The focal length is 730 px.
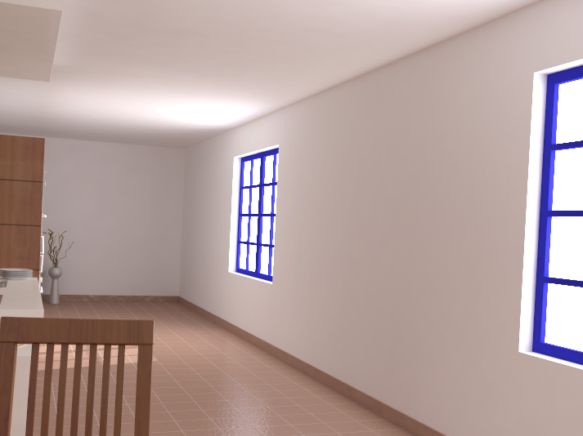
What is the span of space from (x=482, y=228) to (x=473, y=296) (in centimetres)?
39

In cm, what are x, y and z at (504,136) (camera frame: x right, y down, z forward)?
(115, -44, 390)

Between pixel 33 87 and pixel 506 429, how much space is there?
5.33m

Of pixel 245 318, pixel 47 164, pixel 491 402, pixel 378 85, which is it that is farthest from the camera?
pixel 47 164

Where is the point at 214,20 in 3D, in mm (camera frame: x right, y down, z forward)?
(-455, -1171, 4362)

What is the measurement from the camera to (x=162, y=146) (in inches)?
459

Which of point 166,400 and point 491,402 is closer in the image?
point 491,402

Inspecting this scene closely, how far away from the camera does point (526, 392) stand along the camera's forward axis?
3.60 meters

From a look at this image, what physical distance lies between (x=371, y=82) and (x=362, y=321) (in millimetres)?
1794

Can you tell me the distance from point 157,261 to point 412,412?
7.69 meters

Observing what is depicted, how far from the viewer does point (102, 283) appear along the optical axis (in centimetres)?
1143

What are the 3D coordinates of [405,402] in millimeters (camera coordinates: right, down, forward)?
(755, 1221, 4725)

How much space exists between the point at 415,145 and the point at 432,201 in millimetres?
450

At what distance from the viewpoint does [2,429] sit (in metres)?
1.55

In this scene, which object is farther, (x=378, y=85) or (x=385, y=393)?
(x=378, y=85)

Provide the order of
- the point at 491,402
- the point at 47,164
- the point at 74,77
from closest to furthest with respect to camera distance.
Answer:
the point at 491,402
the point at 74,77
the point at 47,164

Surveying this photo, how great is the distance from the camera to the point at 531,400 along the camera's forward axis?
356 centimetres

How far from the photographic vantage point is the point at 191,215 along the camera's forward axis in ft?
36.7

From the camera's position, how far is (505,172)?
3.87m

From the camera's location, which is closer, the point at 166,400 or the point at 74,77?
the point at 166,400

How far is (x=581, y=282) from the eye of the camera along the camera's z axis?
340cm

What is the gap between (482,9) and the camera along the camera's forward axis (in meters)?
3.86

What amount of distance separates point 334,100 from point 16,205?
2994 millimetres
